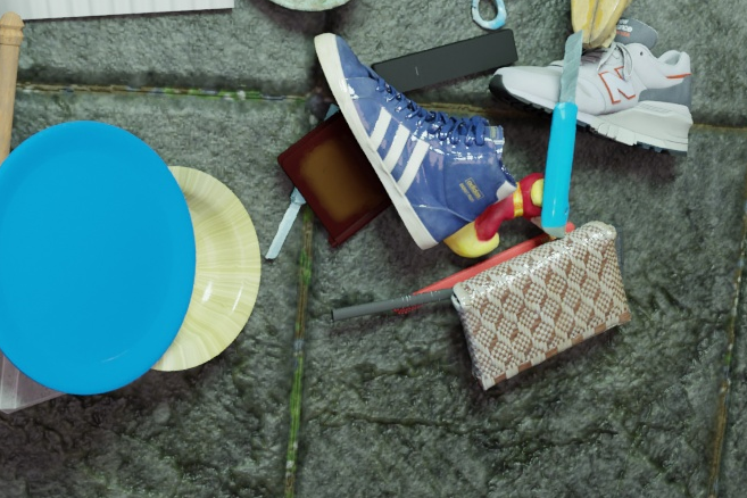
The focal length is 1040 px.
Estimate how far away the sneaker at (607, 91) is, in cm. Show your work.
Opposite edges: (493, 74), (688, 149)
True span across the line of sight: about 21.4 cm
Span in the image = sqrt((688 - 493)^2 + (149 - 74)^2) = 209 px
Depth = focal length * true span / span in the image = 1040 * 21.4 / 209 = 106.5 cm
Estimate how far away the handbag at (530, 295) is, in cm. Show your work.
Opposite edges: (465, 337), (619, 265)
True span across the line of sight: about 17.5 cm
Span in the image = sqrt((619 - 465)^2 + (337 - 265)^2) = 170 px
Depth = focal length * true span / span in the image = 1040 * 17.5 / 170 = 107.1 cm
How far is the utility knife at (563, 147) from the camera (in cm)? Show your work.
Opposite edges: (570, 34), (552, 237)
True span across the line of sight: about 19.6 cm
Span in the image = sqrt((570 - 552)^2 + (237 - 34)^2) = 204 px
Depth = focal length * true span / span in the image = 1040 * 19.6 / 204 = 99.9 cm
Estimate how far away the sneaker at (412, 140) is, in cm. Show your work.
Opposite edges: (328, 32), (448, 239)
True span across the line of sight: about 22.7 cm
Span in the image = sqrt((448 - 328)^2 + (239 - 32)^2) = 239 px
Depth = focal length * true span / span in the image = 1040 * 22.7 / 239 = 98.8 cm
